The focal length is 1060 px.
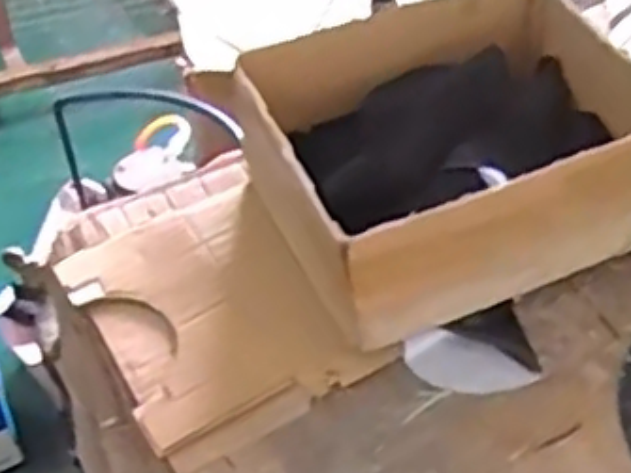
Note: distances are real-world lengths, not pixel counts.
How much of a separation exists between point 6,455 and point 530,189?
1.251 metres

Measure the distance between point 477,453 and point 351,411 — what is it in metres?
0.112

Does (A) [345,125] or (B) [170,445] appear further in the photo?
(A) [345,125]

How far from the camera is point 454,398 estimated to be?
87.5 centimetres

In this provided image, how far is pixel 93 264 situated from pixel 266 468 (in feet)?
0.893

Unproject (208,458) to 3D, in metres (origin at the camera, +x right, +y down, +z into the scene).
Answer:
(-0.086, 0.178, 0.858)

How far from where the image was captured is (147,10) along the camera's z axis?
2.859 metres

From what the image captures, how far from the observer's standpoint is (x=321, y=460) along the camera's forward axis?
0.852 m

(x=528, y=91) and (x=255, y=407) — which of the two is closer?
(x=255, y=407)

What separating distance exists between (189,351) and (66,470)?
101.8cm

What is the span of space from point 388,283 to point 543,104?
0.270 metres

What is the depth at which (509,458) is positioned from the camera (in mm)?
827

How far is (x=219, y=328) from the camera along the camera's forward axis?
93.5 centimetres

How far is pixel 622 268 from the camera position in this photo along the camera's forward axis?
0.947 meters

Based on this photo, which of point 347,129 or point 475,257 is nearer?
point 475,257

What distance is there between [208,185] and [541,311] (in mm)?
374

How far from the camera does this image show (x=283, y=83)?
0.994 meters

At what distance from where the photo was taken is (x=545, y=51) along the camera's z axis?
3.448ft

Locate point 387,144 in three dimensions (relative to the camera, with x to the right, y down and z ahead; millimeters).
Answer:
(65, -84, 959)

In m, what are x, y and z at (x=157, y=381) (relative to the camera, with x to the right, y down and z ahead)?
(-0.134, 0.123, 0.914)

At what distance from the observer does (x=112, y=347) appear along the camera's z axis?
0.949m
